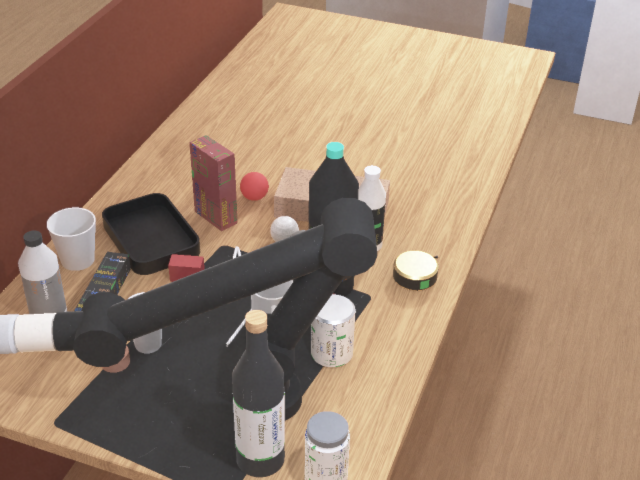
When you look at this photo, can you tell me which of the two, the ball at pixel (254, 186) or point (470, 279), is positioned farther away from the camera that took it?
point (470, 279)

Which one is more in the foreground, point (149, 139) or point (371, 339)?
point (371, 339)

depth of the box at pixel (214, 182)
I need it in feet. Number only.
6.4

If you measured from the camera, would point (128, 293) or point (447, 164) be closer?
point (128, 293)

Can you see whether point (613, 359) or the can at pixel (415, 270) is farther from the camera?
point (613, 359)

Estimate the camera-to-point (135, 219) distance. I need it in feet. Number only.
6.7

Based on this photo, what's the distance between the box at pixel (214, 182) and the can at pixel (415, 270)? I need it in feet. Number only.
1.4

